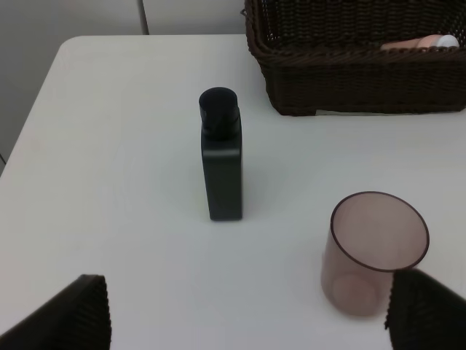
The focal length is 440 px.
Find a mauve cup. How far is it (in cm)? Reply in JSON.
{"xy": [379, 233], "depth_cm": 35.0}
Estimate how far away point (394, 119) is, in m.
0.525
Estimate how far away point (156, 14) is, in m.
0.646
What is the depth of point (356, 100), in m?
0.504
